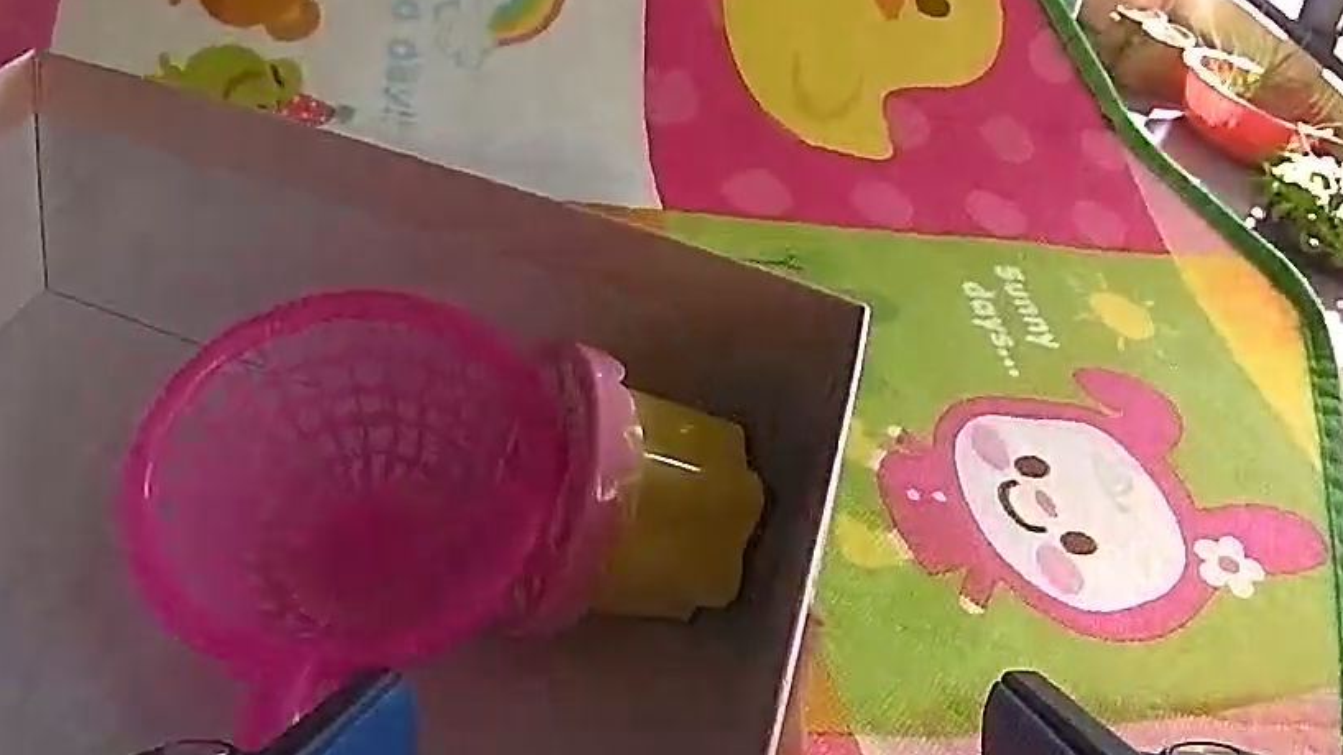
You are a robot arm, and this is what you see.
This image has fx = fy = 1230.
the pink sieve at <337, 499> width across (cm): 8.2
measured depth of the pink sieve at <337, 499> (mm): 215
